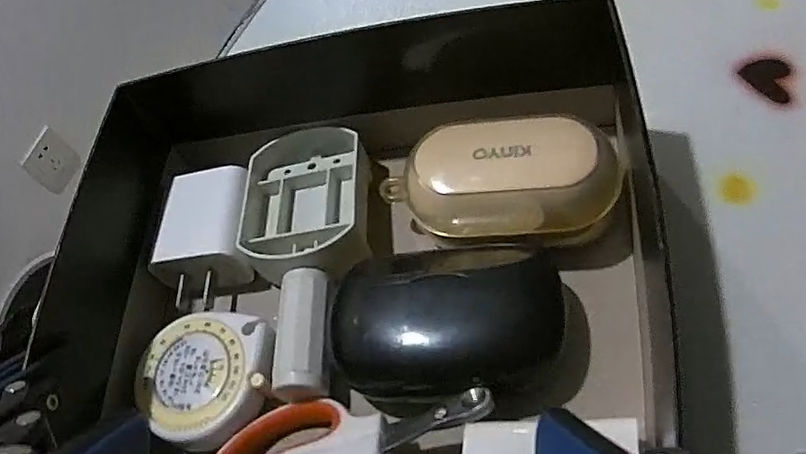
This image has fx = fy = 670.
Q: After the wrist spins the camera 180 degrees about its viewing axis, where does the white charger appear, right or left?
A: Right.
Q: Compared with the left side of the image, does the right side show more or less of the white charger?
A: Less.
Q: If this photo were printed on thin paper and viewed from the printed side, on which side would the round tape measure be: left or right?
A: Left.
